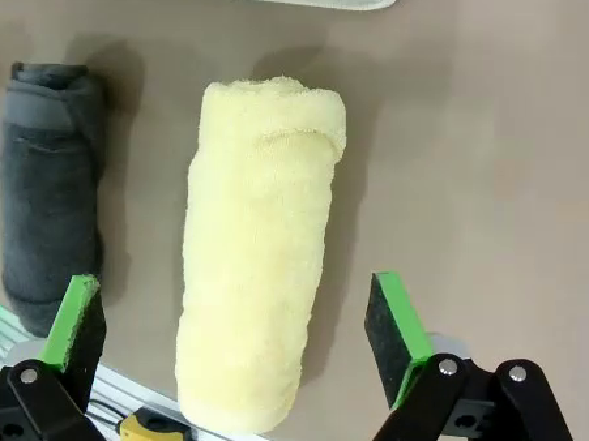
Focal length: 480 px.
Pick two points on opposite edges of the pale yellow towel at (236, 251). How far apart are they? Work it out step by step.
Actual size ~ 7.7 cm
Opposite edges: (183, 241), (322, 267)
Apparent size = sqrt((322 - 183)**2 + (267 - 241)**2) = 141 px
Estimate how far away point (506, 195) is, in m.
0.242
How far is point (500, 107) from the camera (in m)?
0.237
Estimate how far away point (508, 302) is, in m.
0.248
